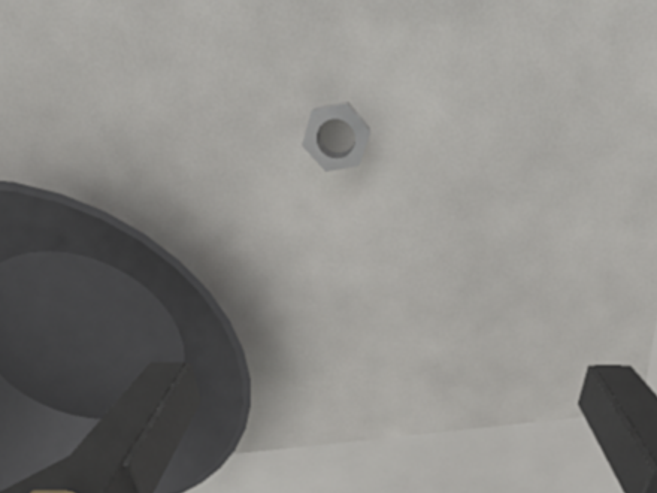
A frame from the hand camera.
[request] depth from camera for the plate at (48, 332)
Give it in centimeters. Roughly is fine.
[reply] It's about 18 centimeters away.
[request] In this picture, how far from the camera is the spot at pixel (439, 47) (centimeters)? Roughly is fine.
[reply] Close to 13 centimeters.
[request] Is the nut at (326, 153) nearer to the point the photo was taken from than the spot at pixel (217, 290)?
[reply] yes
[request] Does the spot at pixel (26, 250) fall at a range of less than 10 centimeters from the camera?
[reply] no
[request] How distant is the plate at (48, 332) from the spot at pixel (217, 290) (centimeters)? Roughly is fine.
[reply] Somewhere around 7 centimeters.
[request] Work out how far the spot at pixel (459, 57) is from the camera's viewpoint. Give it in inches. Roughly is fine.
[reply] The spot at pixel (459, 57) sits about 5 inches away.
